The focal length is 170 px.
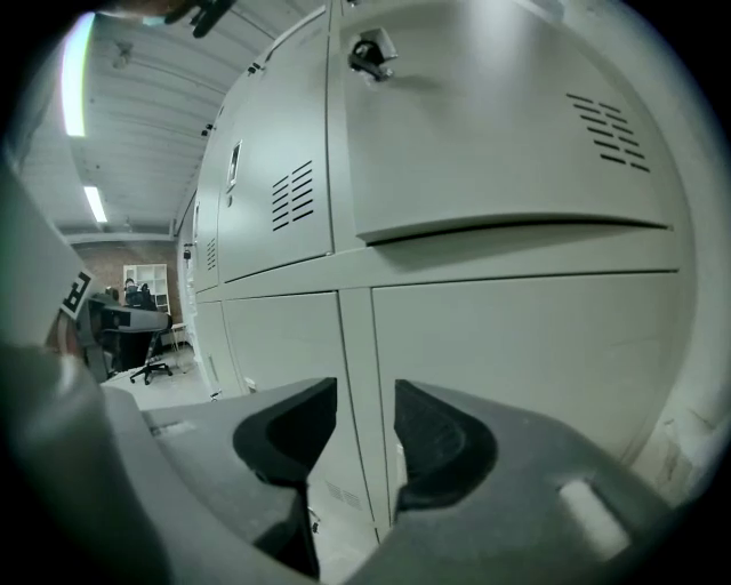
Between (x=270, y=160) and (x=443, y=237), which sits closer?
(x=443, y=237)

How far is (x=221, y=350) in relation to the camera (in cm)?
31.9

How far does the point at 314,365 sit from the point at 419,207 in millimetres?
168

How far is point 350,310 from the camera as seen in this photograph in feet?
0.456

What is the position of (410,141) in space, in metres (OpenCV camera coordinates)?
(0.029, -0.098, 0.087)

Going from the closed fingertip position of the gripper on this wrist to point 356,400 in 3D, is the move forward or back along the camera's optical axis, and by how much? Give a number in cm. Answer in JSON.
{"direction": "forward", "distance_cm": 4.1}

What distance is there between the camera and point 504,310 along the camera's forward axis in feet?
0.288

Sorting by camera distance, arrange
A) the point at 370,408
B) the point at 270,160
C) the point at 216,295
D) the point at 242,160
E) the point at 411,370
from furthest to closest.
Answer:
the point at 216,295, the point at 242,160, the point at 270,160, the point at 370,408, the point at 411,370

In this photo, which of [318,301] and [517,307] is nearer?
[517,307]

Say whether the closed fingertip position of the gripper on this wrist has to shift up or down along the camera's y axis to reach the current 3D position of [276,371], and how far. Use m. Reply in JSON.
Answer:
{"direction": "down", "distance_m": 0.052}

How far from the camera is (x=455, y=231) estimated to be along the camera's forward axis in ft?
0.317

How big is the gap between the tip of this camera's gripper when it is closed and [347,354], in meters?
0.040

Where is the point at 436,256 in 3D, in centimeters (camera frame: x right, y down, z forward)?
(4.5, -2.4, 10.4)

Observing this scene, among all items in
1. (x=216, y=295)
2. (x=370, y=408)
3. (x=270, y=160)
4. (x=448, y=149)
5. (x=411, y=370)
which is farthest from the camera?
(x=216, y=295)

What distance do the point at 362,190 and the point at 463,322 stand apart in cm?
11.0

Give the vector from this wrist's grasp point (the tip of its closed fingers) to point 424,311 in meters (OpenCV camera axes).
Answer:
(0.046, -0.041, 0.005)

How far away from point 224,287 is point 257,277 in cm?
13.6

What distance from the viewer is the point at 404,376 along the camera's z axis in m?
0.123

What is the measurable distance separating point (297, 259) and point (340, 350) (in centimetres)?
9.7

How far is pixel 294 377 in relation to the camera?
0.187 meters

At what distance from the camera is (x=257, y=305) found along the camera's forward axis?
20.8cm

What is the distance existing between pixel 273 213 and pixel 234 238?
0.116 metres

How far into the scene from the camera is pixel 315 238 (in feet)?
0.487

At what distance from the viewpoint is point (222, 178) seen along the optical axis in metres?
0.262

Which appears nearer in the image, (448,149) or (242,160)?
(448,149)

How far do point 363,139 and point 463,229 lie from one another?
9.6cm

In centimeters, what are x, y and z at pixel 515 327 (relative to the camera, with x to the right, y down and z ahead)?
(9.2, 2.1, 8.5)
